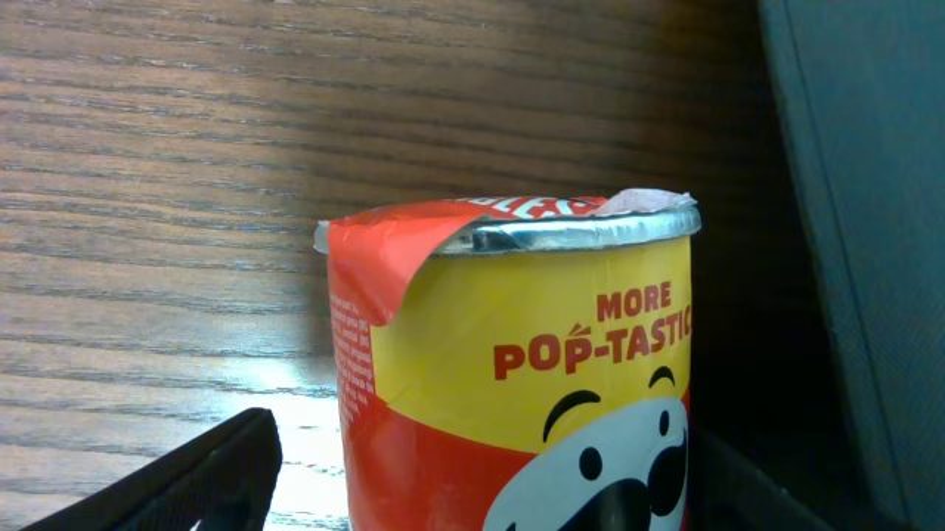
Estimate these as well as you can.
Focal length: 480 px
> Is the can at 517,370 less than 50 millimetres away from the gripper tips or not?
Yes
